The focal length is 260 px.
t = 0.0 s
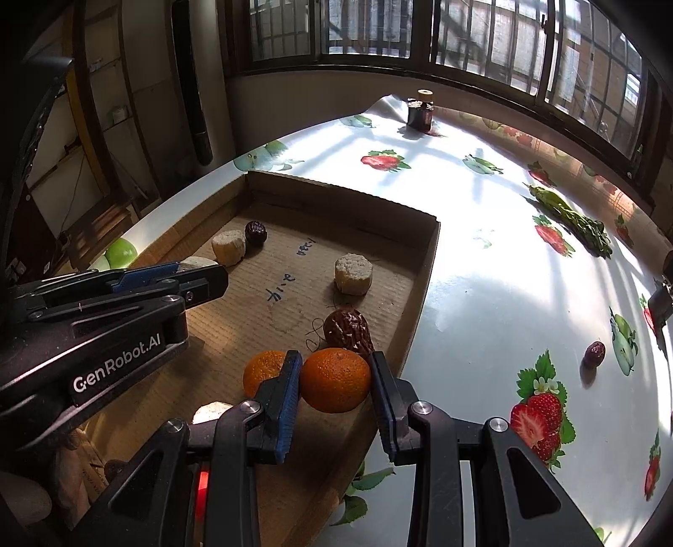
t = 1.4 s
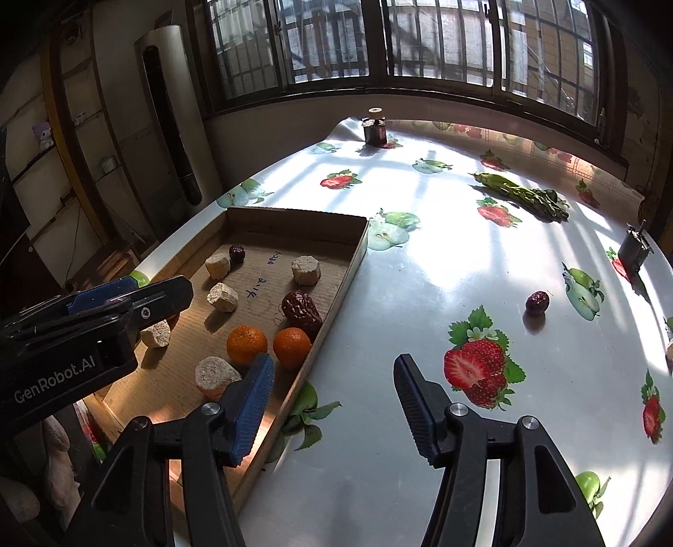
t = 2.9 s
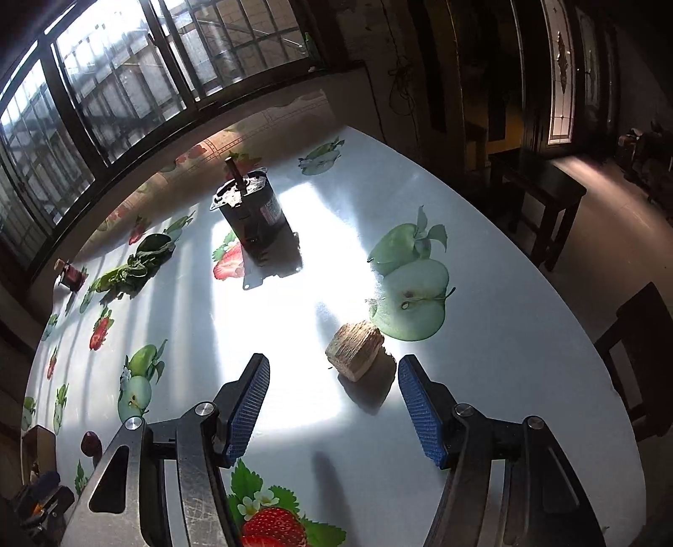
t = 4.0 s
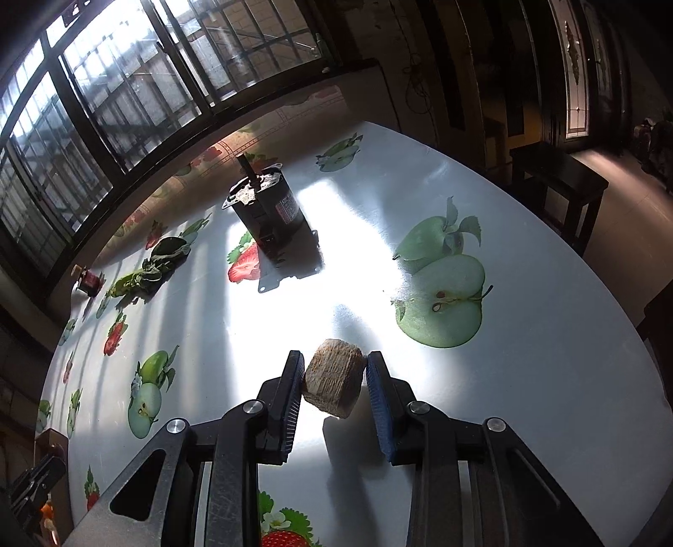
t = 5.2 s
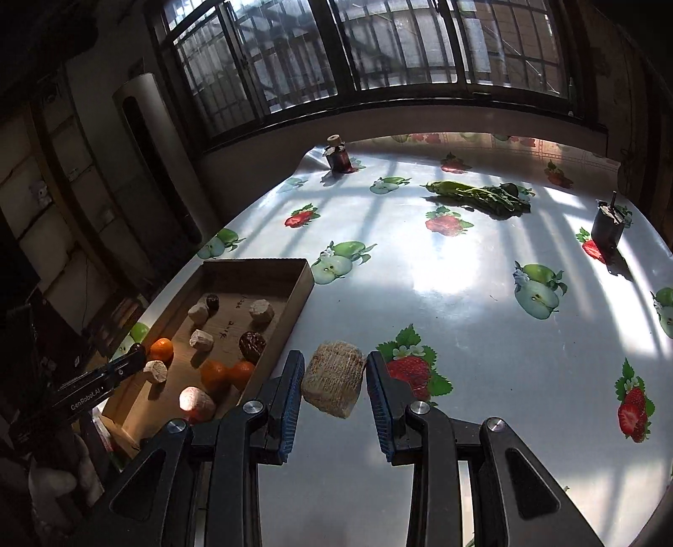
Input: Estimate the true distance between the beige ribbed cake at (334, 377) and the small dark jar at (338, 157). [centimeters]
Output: 62.2
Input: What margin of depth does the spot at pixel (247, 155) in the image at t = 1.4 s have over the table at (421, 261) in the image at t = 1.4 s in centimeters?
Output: 133.3
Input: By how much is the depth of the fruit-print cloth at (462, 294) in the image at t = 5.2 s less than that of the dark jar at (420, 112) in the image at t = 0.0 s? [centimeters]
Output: 17.7
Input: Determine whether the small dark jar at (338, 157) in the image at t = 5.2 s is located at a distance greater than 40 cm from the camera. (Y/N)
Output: Y
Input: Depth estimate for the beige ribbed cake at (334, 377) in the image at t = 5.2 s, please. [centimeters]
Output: 10.2
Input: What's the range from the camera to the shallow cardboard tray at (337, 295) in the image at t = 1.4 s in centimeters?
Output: 19.4
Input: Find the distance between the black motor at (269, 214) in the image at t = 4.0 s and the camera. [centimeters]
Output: 22.1
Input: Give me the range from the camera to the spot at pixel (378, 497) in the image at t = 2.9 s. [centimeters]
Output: 10.0
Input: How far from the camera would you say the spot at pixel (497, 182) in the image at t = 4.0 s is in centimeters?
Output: 86.1
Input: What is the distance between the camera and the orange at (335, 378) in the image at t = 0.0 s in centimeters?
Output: 10.1
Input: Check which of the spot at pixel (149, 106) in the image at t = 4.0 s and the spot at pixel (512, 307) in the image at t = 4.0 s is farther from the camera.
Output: spot at pixel (149, 106) in the image at t = 4.0 s
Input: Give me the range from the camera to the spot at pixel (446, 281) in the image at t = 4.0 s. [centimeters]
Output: 14.1
